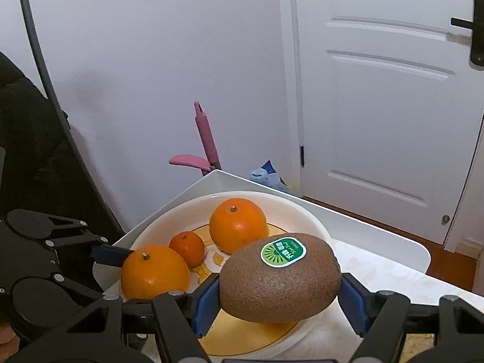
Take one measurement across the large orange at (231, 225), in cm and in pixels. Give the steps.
Real size: about 5.8 cm
Endpoints: (210, 235), (262, 211)
Apparent size = sqrt((262 - 210)^2 + (235 - 211)^2) = 57 px
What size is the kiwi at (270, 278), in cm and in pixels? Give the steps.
Real size: about 5.4 cm
Endpoints: (220, 280), (341, 276)
Apparent size = sqrt((341 - 220)^2 + (280 - 276)^2) = 121 px
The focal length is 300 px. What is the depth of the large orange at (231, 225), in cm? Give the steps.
Depth = focal length * real size / apparent size = 300 * 5.8 / 57 = 30.5 cm
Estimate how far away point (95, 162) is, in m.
0.66
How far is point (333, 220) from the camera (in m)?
0.30
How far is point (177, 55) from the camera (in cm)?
74.6
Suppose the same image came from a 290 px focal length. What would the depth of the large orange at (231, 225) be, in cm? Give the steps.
Depth = focal length * real size / apparent size = 290 * 5.8 / 57 = 29.5 cm
